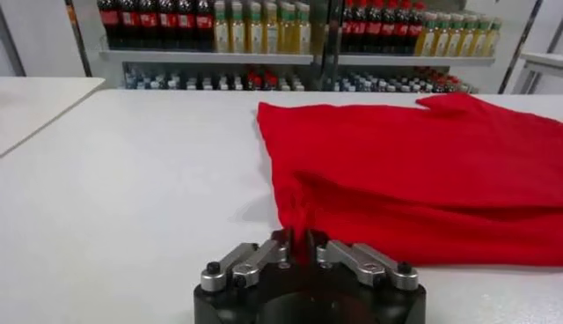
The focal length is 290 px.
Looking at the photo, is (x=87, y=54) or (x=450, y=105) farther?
(x=87, y=54)

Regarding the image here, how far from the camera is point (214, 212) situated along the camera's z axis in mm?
253

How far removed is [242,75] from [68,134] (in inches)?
47.28

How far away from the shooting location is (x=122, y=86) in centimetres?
127.6

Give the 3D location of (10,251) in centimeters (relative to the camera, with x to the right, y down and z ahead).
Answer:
(-19.3, 6.0, 20.5)

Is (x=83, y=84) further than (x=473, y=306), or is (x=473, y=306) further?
(x=83, y=84)

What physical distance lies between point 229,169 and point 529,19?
5.663 feet

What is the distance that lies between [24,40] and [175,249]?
6.897 ft

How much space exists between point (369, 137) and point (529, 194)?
18.2cm

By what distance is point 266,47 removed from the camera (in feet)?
4.222

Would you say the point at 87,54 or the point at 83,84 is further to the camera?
the point at 87,54

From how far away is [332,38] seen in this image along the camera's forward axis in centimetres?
119.5

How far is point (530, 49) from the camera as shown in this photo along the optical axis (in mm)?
2177

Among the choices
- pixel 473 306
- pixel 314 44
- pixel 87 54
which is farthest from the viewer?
pixel 314 44

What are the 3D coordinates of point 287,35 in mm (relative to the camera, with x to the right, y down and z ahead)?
(24, -577, 1278)

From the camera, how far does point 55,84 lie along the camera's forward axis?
53.3 centimetres

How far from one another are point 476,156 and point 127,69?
1.551 m

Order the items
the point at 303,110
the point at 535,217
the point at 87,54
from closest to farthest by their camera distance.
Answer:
the point at 535,217, the point at 303,110, the point at 87,54

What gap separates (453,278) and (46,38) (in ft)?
7.202

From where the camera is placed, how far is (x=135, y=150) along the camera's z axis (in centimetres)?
34.0

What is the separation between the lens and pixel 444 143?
39.1 cm

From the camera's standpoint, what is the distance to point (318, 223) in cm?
25.9

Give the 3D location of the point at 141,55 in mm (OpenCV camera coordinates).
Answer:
(-575, -455, 1178)
